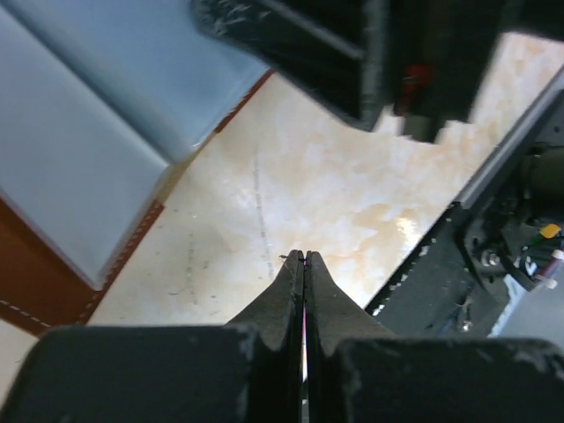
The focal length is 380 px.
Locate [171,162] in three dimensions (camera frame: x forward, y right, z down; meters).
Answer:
(0.153, -0.043, -0.019)

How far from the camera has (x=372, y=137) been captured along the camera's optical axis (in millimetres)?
219

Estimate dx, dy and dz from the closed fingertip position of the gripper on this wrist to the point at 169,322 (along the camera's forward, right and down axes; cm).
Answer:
(2.1, -5.8, 2.9)

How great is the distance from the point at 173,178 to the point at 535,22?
0.443ft

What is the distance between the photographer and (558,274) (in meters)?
0.359

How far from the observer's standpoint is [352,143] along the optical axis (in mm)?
211

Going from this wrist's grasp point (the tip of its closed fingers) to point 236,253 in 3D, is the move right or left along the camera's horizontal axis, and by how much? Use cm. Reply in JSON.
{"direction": "left", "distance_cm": 3.0}

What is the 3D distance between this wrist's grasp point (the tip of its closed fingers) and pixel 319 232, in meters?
0.059

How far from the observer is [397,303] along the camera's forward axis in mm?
244

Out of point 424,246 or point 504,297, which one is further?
point 504,297

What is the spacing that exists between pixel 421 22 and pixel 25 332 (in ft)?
0.531

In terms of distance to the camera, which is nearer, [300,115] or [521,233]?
[300,115]

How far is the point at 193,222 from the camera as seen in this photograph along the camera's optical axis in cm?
17.0

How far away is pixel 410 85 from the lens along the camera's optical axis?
0.293 ft

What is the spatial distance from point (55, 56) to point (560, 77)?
38.6 cm

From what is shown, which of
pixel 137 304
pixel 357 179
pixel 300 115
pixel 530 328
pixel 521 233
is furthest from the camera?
pixel 530 328

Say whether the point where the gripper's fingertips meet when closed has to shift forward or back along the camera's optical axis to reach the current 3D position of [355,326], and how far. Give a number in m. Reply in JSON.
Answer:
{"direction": "back", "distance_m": 0.072}

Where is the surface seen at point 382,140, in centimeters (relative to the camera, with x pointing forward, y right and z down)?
(22.3, 6.0, -4.2)

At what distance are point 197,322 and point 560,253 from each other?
34.7cm

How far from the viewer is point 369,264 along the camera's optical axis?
9.04 inches

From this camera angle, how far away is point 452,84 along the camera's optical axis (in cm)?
7.8

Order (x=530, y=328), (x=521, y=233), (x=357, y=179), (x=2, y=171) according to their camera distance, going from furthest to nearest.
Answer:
(x=530, y=328), (x=521, y=233), (x=357, y=179), (x=2, y=171)

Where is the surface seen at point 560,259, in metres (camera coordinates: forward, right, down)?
(0.348, 0.269, 0.046)

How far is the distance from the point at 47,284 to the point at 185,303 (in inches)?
2.15

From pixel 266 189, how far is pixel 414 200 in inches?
4.32

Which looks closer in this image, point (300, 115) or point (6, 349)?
point (6, 349)

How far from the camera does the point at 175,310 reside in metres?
0.171
